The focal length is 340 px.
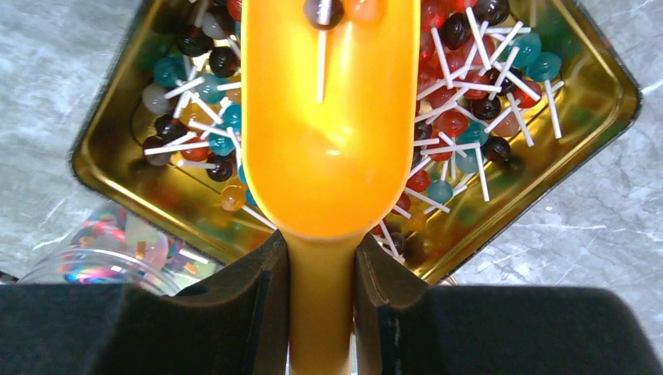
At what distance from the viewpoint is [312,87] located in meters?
0.13

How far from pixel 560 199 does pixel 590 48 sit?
11.1 cm

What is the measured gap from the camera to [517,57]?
0.16 metres

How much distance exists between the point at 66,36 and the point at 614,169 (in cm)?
31.1

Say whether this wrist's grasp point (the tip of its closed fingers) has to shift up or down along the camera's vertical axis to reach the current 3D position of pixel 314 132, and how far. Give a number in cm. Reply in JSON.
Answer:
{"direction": "up", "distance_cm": 3.9}

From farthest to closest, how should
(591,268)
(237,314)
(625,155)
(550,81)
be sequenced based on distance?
(591,268) → (625,155) → (550,81) → (237,314)

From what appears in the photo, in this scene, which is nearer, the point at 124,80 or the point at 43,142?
the point at 124,80

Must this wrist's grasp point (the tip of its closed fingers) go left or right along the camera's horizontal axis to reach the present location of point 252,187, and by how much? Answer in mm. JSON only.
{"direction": "left", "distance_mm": 23}

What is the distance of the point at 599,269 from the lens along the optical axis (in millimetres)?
245

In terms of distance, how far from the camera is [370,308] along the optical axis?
0.07m

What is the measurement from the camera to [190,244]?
15.3 centimetres

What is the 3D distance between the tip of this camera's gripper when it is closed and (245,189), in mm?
64

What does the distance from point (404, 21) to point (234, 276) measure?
0.10m

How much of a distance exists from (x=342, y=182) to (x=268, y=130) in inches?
1.27

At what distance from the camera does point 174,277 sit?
0.20 m

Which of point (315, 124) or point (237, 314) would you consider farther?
point (315, 124)

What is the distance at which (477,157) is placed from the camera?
0.18 meters

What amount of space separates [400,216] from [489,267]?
89 mm

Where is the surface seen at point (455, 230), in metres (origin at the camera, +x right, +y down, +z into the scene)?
(0.066, 0.025, 0.189)

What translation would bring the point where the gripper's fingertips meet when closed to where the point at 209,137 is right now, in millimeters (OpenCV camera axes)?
(-59, -43, 23)

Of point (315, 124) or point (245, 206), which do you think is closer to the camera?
point (315, 124)

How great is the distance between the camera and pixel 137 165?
6.61 inches

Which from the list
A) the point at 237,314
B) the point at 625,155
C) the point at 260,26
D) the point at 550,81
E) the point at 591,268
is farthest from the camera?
the point at 591,268

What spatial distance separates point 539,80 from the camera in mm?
165

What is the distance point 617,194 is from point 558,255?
0.05 metres

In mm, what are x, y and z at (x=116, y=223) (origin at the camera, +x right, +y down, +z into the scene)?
(-123, 21, 187)

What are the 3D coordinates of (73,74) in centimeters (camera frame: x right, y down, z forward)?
(-13.3, -5.6, 16.9)
